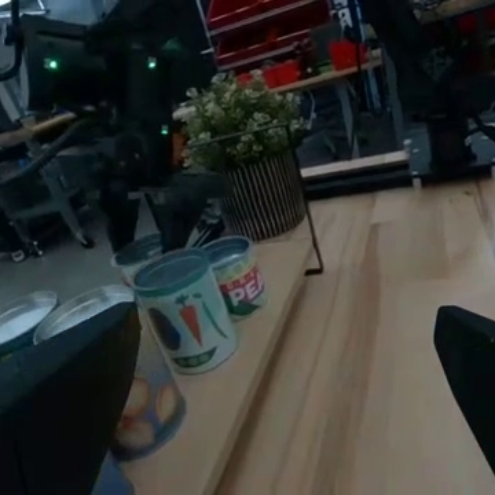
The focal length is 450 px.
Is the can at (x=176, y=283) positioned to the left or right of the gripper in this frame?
left
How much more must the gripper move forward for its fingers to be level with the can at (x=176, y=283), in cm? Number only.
19.9
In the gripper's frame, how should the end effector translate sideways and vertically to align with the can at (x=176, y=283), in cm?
6.9 left, 7.7 down
